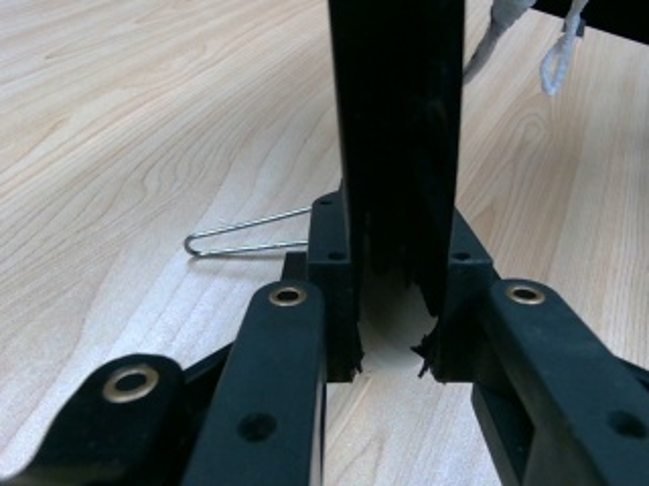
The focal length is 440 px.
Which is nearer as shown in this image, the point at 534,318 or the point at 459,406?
the point at 534,318

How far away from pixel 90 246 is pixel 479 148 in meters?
0.224

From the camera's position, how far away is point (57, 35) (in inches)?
12.51

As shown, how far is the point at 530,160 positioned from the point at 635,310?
4.41 inches

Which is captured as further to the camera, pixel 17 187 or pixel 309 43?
pixel 309 43

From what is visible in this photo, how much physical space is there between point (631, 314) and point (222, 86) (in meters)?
0.270

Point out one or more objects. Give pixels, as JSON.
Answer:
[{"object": "thin bent wire", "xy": [244, 235]}]

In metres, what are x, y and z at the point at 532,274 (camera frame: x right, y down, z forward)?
(0.102, 0.015, 0.210)

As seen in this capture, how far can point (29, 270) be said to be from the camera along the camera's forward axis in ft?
0.616

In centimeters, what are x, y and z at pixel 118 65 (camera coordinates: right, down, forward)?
(-13.6, -11.8, 29.9)

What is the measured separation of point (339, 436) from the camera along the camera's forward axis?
153mm

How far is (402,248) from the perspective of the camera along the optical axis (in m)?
0.079

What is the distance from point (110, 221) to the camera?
0.209 m

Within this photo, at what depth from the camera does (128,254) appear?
198mm

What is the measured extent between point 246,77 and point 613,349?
0.879 ft

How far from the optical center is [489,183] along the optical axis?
0.832 feet

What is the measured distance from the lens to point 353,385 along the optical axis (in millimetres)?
166

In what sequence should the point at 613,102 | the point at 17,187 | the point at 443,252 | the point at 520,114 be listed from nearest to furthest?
the point at 443,252 → the point at 17,187 → the point at 520,114 → the point at 613,102
